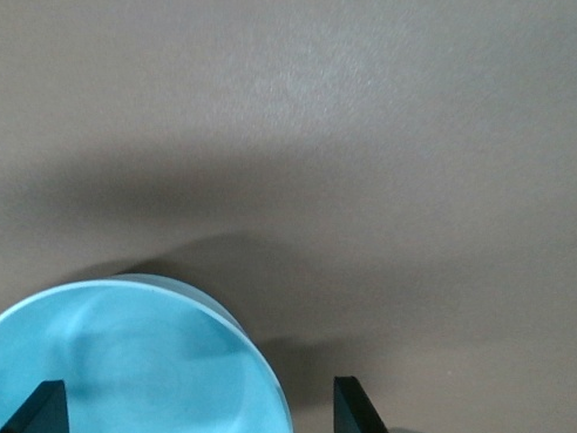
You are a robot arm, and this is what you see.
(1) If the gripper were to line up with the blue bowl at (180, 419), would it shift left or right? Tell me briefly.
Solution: Left, as far as I can tell.
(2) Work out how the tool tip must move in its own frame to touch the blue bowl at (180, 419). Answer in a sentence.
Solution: The gripper should go 12 millimeters to the left, 31 millimeters down and 35 millimeters forward.
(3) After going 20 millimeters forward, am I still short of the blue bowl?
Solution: yes
